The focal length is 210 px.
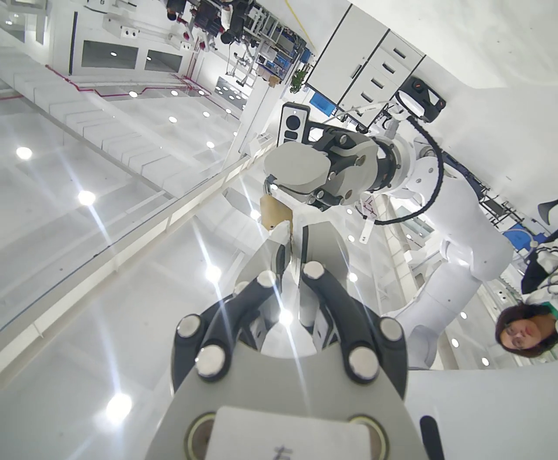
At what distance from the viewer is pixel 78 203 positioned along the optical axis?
8.927 feet

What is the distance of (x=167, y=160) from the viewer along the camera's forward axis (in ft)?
12.603

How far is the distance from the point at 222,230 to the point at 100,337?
220.2 centimetres

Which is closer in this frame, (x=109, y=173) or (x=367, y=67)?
(x=367, y=67)

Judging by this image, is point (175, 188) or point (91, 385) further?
point (175, 188)

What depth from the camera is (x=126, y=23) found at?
3673mm

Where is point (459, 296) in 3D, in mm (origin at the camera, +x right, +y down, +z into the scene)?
(382, 167, 430)

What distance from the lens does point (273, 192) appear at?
176 mm

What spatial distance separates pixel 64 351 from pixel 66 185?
87.31 inches

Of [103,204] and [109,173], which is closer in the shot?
[103,204]

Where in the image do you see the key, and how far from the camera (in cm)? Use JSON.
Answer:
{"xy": [275, 212], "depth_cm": 16.9}

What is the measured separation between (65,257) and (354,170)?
10.833 feet

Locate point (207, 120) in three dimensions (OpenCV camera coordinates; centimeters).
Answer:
(-192.8, -259.6, 543.0)

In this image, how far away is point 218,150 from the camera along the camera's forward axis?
16.271 feet

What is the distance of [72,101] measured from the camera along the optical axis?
3327 mm

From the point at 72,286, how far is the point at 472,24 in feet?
9.857

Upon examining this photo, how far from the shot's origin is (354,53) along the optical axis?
4.849ft

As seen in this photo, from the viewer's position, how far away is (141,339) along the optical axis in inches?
87.72
